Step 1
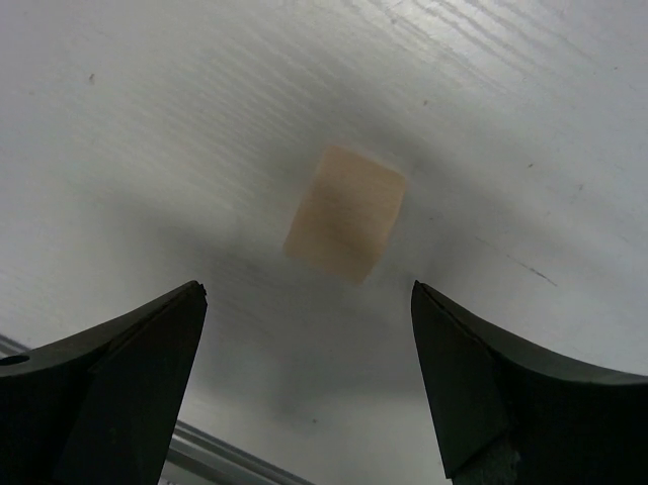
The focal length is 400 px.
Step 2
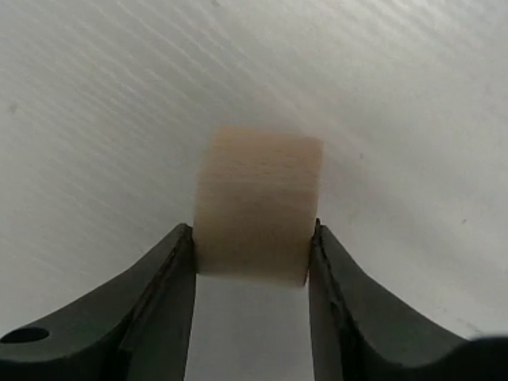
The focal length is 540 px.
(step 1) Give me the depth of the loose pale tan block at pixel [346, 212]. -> 12.2cm
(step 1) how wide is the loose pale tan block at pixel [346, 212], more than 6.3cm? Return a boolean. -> false
